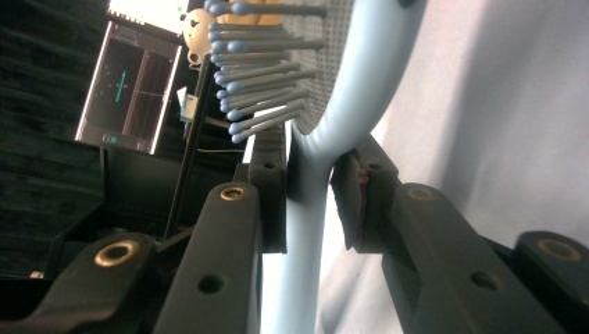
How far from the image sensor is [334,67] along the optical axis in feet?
0.234

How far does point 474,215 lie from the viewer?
9.2 centimetres

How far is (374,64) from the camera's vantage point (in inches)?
2.49

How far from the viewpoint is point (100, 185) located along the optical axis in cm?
183.7

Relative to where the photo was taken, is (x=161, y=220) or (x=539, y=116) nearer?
(x=539, y=116)

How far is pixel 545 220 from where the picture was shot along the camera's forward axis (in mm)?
74

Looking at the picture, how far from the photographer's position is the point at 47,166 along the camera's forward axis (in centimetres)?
176.1

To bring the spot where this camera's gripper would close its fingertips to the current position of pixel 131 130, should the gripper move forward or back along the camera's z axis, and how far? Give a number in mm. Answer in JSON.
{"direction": "forward", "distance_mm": 1384}

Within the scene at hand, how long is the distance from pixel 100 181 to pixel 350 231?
2126 mm

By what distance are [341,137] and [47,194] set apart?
2254 mm

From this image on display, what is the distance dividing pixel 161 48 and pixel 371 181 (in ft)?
5.668

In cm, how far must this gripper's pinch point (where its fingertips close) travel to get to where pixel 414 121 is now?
5.0

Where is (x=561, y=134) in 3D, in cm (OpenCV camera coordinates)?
(6.7, -0.8, 7.5)

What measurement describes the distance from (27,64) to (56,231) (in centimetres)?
97.7

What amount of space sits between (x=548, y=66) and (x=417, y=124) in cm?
4.7

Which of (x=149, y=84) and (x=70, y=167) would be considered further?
(x=70, y=167)

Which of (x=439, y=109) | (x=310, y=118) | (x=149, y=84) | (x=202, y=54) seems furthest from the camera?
(x=149, y=84)

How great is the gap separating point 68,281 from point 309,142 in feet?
0.206

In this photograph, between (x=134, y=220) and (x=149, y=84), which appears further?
(x=134, y=220)

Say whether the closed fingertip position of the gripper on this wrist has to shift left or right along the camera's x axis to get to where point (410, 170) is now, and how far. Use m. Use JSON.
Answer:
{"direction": "right", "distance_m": 0.042}

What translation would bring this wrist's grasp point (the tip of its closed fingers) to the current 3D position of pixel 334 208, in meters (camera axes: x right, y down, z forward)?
(0.017, 0.027, 0.060)

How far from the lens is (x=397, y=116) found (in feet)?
0.446

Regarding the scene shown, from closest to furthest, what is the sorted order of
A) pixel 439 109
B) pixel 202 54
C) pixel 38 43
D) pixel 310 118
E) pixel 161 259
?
pixel 161 259 < pixel 310 118 < pixel 439 109 < pixel 202 54 < pixel 38 43

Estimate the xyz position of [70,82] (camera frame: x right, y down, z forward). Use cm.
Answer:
(-132.3, -49.9, 175.7)

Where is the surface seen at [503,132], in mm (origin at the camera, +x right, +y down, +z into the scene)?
(62, -10, 89)

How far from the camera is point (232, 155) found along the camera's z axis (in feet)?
5.604

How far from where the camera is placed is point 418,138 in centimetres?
12.0
